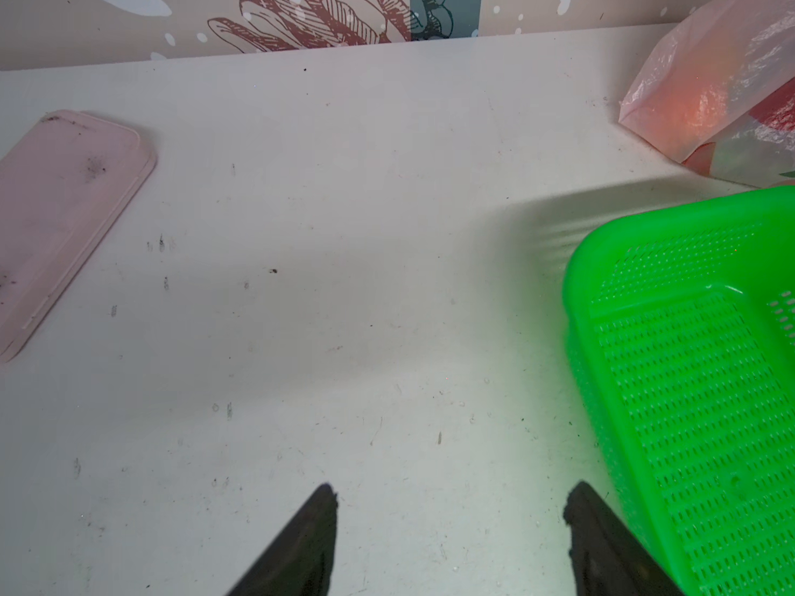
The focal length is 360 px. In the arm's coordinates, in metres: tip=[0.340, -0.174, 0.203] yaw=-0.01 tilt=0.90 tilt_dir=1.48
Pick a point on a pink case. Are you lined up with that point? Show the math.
Pink case: at (20, 234)
Spot straight below the gripper: (418, 481)
Gap right in the picture: about -0.307 m
Gap up in the picture: about 0.160 m
Picture right, in the arm's axes = (cos(yaw), sin(yaw)) = (cos(-0.01), sin(-0.01)) = (1.000, -0.010)
Picture up, in the arm's axes = (-sin(yaw), cos(yaw)) = (0.010, 1.000)
Move = gap right * picture right + gap up * picture up = -0.307 * (1.000, -0.010) + 0.160 * (0.010, 1.000) = (-0.305, 0.163) m
New position = tip + move = (0.340, -0.174) + (-0.305, 0.163) = (0.035, -0.011) m
Distance to move = sqrt((-0.305)^2 + 0.163^2) = 0.346 m
Lined up (within 0.02 m)? 0.346 >= 0.02, so no
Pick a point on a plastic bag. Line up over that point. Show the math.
Plastic bag: at (777, 91)
Spot straight below the gripper: (418, 481)
Gap right in the picture: about 0.316 m
Gap up in the picture: about 0.302 m
Picture right, in the arm's axes = (cos(yaw), sin(yaw)) = (cos(-0.01), sin(-0.01)) = (1.000, -0.010)
Picture up, in the arm's axes = (-sin(yaw), cos(yaw)) = (0.010, 1.000)
Move = gap right * picture right + gap up * picture up = 0.316 * (1.000, -0.010) + 0.302 * (0.010, 1.000) = (0.319, 0.299) m
New position = tip + move = (0.340, -0.174) + (0.319, 0.299) = (0.659, 0.125) m
Distance to move = sqrt(0.319^2 + 0.299^2) = 0.437 m
Lined up before the move (within 0.02 m)? 0.437 >= 0.02, so no
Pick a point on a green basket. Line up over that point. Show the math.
Green basket: at (770, 355)
Spot straight below the gripper: (418, 481)
Gap right in the picture: about 0.318 m
Gap up in the picture: about 0.094 m
Picture right, in the arm's axes = (cos(yaw), sin(yaw)) = (cos(-0.01), sin(-0.01)) = (1.000, -0.010)
Picture up, in the arm's axes = (-sin(yaw), cos(yaw)) = (0.010, 1.000)
Move = gap right * picture right + gap up * picture up = 0.318 * (1.000, -0.010) + 0.094 * (0.010, 1.000) = (0.319, 0.091) m
New position = tip + move = (0.340, -0.174) + (0.319, 0.091) = (0.659, -0.083) m
Distance to move = sqrt(0.319^2 + 0.091^2) = 0.332 m
Lined up before the move (within 0.02 m)? 0.332 >= 0.02, so no
